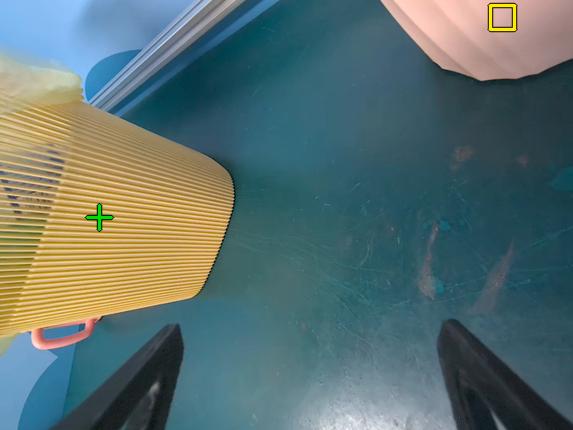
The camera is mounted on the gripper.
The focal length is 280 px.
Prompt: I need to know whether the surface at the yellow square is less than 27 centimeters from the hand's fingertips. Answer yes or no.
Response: yes

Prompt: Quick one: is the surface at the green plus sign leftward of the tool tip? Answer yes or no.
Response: yes

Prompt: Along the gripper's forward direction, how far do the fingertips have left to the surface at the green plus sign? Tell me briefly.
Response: 16.1 centimeters in the pointing direction.

